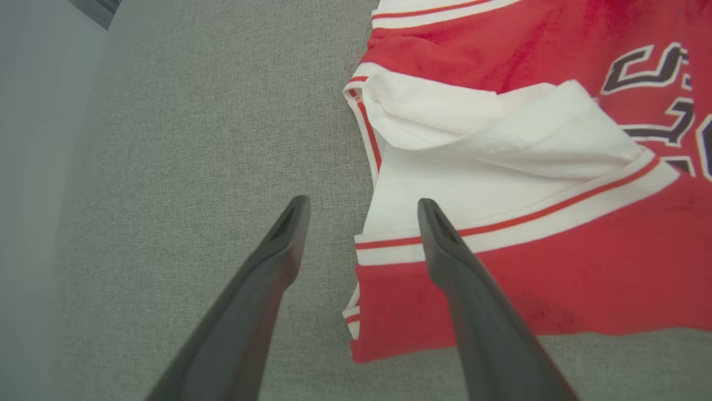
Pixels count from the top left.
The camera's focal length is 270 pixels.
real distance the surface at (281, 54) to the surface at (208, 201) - 12.4 centimetres
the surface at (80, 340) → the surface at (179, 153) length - 16.8 centimetres
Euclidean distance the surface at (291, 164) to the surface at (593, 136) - 16.5 centimetres
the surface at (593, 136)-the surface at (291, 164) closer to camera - The surface at (593, 136)
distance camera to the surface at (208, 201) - 19.3 centimetres
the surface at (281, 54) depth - 20.7 centimetres
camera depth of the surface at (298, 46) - 20.6 centimetres
